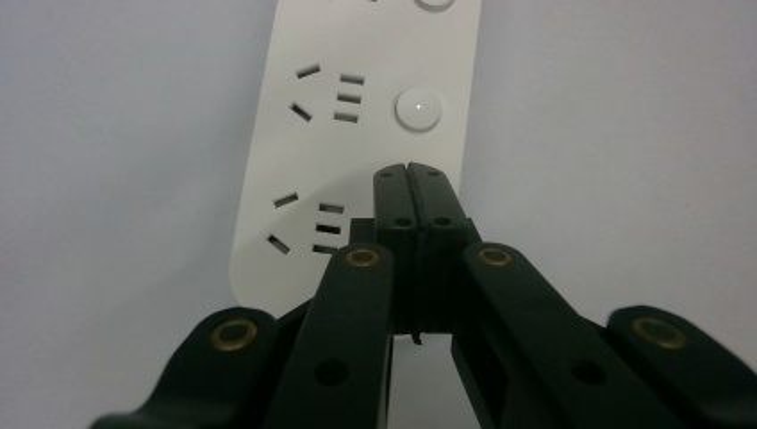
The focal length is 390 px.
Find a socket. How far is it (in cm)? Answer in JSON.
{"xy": [366, 88], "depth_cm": 13.1}
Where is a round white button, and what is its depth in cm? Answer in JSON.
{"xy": [418, 102], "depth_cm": 13.0}
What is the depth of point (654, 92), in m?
0.165
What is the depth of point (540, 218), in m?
0.158
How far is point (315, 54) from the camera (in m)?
0.131
